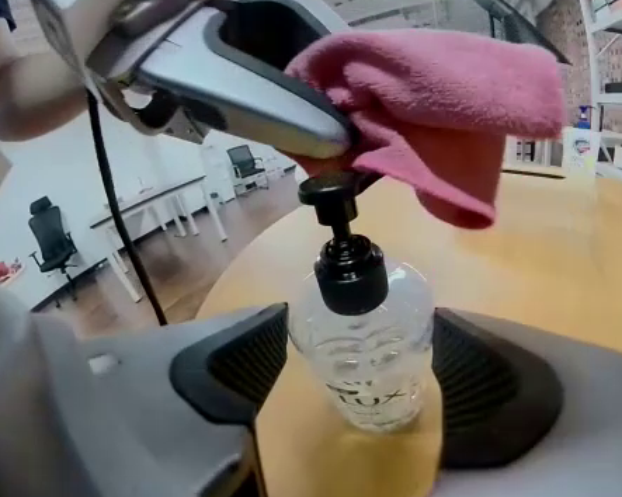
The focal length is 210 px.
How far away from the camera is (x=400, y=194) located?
1.577ft

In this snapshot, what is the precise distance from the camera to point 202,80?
0.075 m

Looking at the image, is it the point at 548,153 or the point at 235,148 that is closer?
the point at 548,153

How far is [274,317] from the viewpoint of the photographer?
2.79 inches

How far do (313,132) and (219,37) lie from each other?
3.13 inches

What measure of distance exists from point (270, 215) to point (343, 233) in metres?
2.806

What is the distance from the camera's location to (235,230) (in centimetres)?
266.4

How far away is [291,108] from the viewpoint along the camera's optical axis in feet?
0.280

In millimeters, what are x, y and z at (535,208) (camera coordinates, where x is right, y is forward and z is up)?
(317, 195, 42)

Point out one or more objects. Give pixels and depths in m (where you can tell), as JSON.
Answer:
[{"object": "cloth", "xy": [441, 113]}, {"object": "black pump", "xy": [344, 260], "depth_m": 0.061}, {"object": "clear soap dispenser", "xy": [369, 357]}]

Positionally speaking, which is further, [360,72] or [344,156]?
[344,156]

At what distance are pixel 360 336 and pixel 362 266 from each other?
2.5 cm

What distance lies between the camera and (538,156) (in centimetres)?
159.9

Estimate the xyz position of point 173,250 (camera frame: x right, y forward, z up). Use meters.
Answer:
(-1.842, 2.758, -0.084)

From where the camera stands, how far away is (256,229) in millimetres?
2525

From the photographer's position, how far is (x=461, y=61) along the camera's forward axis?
0.044m

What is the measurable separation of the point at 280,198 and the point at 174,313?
2.161 m

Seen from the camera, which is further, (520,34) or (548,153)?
(548,153)
